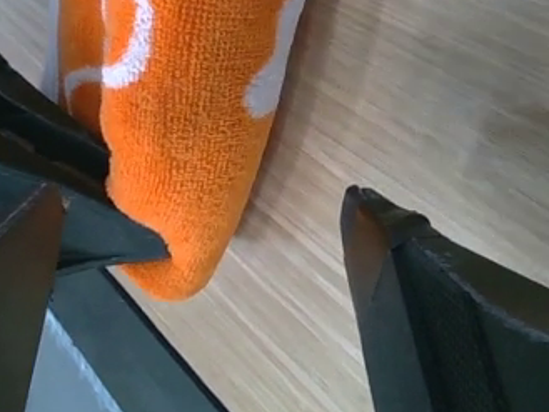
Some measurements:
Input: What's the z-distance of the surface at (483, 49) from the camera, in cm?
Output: 13.9
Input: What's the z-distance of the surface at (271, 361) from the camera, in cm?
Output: 26.1
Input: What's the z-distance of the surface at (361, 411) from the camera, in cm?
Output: 22.7
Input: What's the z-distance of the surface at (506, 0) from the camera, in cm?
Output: 13.0
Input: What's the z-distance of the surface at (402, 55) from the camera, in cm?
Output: 15.5
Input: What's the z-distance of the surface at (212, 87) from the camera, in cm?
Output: 16.2
